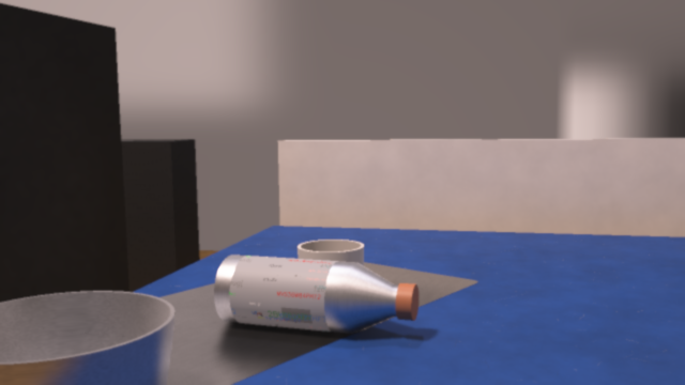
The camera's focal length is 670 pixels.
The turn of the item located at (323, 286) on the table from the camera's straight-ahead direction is 71°.
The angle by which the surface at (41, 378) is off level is 83°.
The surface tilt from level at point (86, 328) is 81°.
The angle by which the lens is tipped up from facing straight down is 83°.
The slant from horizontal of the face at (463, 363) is 0°.
